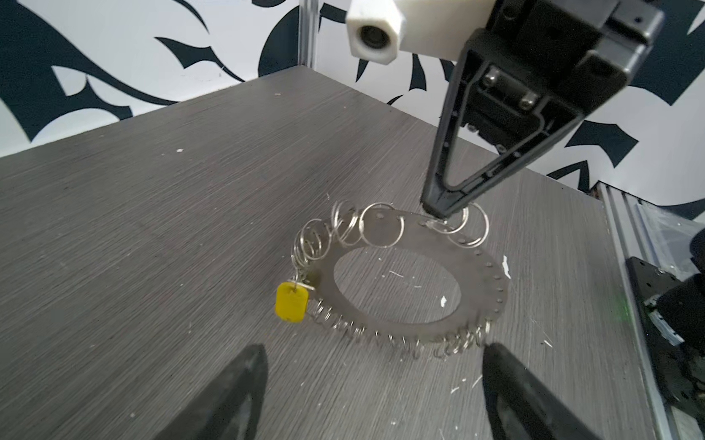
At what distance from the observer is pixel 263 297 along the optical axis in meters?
0.280

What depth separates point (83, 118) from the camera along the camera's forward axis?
417 mm

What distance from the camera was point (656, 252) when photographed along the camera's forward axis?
0.413 meters

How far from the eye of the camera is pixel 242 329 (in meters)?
0.258

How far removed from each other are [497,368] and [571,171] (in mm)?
645

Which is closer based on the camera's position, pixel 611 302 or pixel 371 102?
pixel 611 302

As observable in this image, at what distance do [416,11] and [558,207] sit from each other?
17.91 inches

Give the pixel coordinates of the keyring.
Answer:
(480, 273)

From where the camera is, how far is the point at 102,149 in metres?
0.378

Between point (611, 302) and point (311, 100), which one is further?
point (311, 100)

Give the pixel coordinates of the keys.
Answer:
[292, 304]

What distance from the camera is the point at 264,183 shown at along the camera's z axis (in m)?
0.383

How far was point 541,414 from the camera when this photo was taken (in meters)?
0.065

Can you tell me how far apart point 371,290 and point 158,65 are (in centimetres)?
47.8

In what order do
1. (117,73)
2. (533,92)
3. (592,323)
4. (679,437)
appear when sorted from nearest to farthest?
(533,92) < (679,437) < (592,323) < (117,73)

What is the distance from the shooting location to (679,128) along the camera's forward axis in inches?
17.30

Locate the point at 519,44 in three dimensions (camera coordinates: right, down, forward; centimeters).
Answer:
(7.9, -7.8, 12.3)

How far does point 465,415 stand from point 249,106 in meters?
0.518

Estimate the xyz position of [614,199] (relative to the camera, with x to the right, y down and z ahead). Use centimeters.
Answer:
(50.0, -3.6, 50.4)
